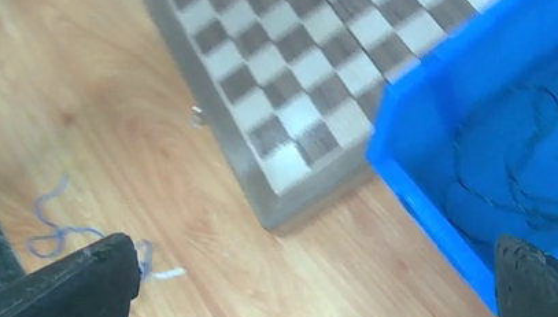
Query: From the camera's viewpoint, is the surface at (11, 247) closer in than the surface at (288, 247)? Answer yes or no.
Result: no
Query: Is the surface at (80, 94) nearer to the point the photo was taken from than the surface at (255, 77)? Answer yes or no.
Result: no
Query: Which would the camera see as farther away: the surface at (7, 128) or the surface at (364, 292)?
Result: surface at (7, 128)
